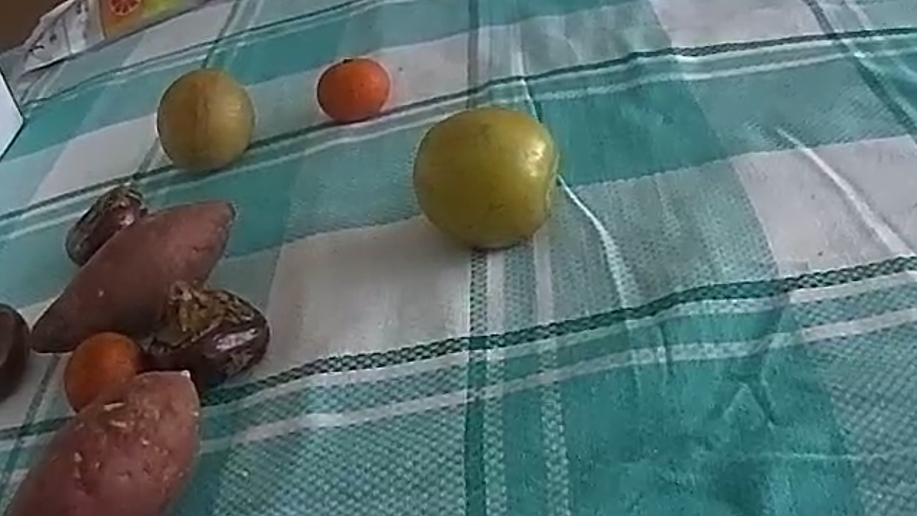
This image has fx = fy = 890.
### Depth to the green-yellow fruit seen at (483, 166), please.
~28.5 centimeters

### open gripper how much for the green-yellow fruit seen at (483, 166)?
~4.8 centimeters

